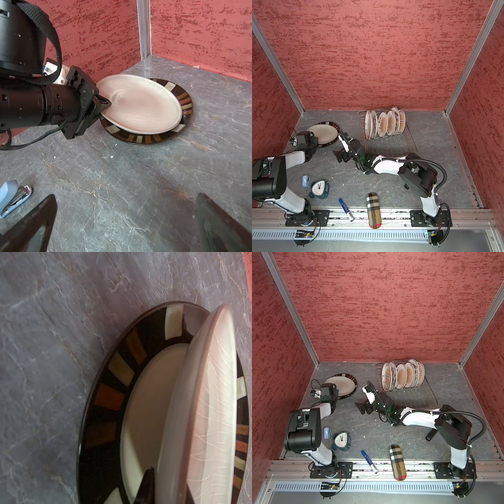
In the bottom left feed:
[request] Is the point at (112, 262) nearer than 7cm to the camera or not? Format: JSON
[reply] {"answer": false}
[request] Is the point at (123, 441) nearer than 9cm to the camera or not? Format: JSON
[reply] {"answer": false}
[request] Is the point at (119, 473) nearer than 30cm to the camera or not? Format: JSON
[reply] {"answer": true}
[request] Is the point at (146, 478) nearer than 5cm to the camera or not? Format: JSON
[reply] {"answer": false}
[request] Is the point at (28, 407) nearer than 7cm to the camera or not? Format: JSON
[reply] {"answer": false}
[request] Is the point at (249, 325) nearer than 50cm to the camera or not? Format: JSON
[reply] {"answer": true}
